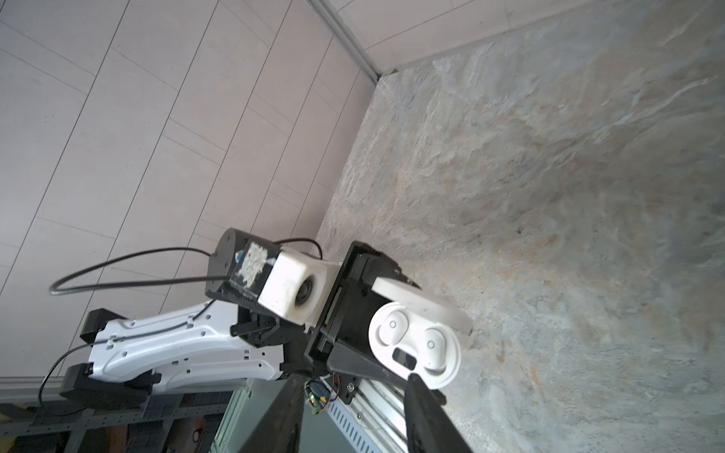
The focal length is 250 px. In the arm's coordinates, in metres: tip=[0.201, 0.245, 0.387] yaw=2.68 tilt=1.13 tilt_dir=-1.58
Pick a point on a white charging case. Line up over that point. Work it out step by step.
White charging case: at (412, 338)
Going straight down, the gripper lands at: (440, 388)
Error right in the image ≈ -0.011 m
Error up in the image ≈ 0.027 m
Image right, in the arm's axes = (cos(yaw), sin(yaw)) = (cos(2.68), sin(2.68)) = (-0.895, 0.445)
Image up, in the arm's axes = (-sin(yaw), cos(yaw)) = (-0.445, -0.895)
Move = error right × image right + error up × image up = -0.011 × (-0.895, 0.445) + 0.027 × (-0.445, -0.895) = (-0.002, -0.029) m
Goal = tip + move = (0.201, 0.245) + (-0.002, -0.029) = (0.199, 0.216) m
Length of the move = √((-0.002)² + (-0.029)²) = 0.029 m
Lined up to begin with (within 0.02 m)? 0.029 ≥ 0.02, so no
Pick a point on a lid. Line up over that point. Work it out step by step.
Lid: at (424, 302)
Going straight down, the gripper lands at: (440, 388)
Error right in the image ≈ 0.014 m, after correcting for the viewing angle (in raw pixels, the point is left of the landing spot)
Error up in the image ≈ 0.037 m
Image right, in the arm's axes = (cos(yaw), sin(yaw)) = (cos(2.68), sin(2.68)) = (-0.895, 0.445)
Image up, in the arm's axes = (-sin(yaw), cos(yaw)) = (-0.445, -0.895)
Move = error right × image right + error up × image up = 0.014 × (-0.895, 0.445) + 0.037 × (-0.445, -0.895) = (-0.029, -0.027) m
Goal = tip + move = (0.201, 0.245) + (-0.029, -0.027) = (0.172, 0.218) m
Length of the move = √((-0.029)² + (-0.027)²) = 0.040 m
Lined up to begin with (within 0.02 m)? 0.040 ≥ 0.02, so no
